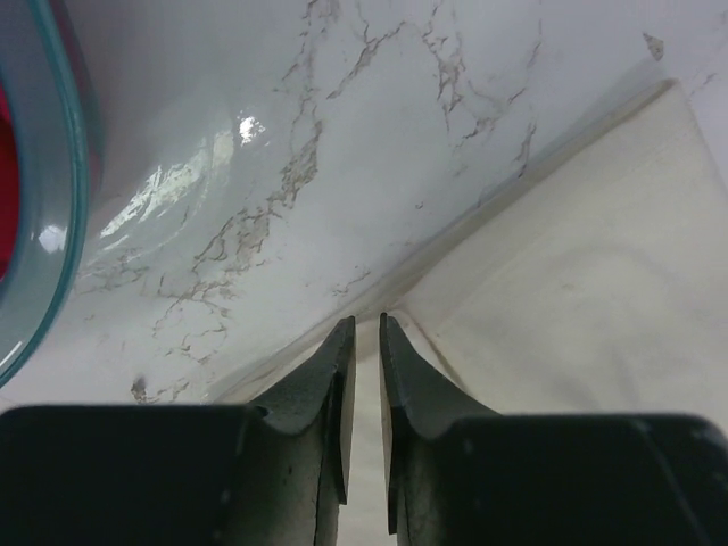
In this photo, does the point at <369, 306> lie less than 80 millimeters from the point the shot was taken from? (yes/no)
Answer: no
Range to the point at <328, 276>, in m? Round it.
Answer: 0.18 meters
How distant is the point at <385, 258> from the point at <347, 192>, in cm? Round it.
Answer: 3 centimeters
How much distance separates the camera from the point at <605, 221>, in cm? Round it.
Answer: 19 centimeters
